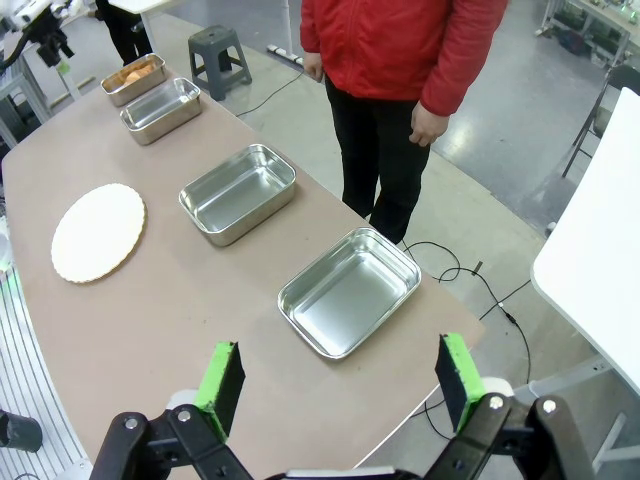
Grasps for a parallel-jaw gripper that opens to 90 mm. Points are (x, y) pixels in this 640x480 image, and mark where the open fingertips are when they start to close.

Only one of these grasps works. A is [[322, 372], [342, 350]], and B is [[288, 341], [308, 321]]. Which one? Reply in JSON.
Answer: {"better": "B", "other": "finger_hits_object"}

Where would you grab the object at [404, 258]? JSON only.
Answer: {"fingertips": [[381, 309], [398, 322]]}

